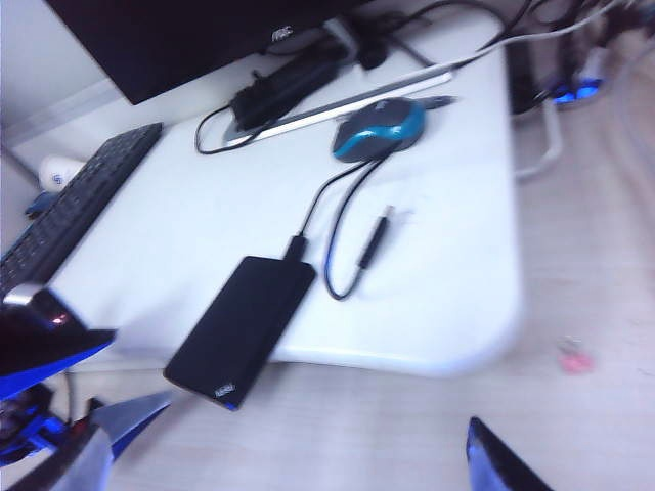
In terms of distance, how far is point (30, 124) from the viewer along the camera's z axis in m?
0.88

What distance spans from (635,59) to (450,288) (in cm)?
31.6

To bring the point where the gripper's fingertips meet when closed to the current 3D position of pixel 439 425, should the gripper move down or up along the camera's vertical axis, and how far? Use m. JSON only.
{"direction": "down", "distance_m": 0.079}

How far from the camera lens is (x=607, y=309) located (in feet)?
0.99

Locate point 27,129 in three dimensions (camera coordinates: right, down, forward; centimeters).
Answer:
(-58.1, -21.7, 88.6)

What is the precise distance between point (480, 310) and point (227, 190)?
34.3 cm

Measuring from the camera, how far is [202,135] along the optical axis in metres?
0.69

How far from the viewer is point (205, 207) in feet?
1.73

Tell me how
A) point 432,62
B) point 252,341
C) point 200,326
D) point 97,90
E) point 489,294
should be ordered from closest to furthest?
point 489,294, point 252,341, point 200,326, point 432,62, point 97,90

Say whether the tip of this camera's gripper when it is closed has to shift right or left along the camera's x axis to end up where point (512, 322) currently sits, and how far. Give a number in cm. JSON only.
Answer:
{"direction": "right", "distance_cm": 11.1}

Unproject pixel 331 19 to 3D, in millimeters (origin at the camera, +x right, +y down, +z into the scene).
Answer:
(-2, -248, 518)

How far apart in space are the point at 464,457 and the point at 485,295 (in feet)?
0.67

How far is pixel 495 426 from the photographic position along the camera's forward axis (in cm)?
28.4

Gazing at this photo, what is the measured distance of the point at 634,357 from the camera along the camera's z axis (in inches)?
10.82

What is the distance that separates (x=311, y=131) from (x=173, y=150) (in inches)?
10.56

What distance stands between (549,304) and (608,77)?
0.869 ft

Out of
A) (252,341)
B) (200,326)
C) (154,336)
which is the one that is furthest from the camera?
(154,336)

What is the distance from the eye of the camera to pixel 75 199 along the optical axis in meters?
0.68

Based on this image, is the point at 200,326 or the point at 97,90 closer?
the point at 200,326

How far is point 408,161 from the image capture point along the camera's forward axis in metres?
0.41

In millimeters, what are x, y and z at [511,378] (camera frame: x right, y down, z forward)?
(114, 86, 299)

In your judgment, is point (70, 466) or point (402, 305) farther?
point (402, 305)

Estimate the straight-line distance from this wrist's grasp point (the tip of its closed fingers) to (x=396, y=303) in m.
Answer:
0.22

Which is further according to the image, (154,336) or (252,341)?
(154,336)

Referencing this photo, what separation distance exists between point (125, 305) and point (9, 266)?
10.64 inches

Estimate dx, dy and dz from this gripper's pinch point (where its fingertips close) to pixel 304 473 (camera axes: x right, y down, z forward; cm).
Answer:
(-1.1, 12.0, 22.4)

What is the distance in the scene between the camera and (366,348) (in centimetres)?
29.6
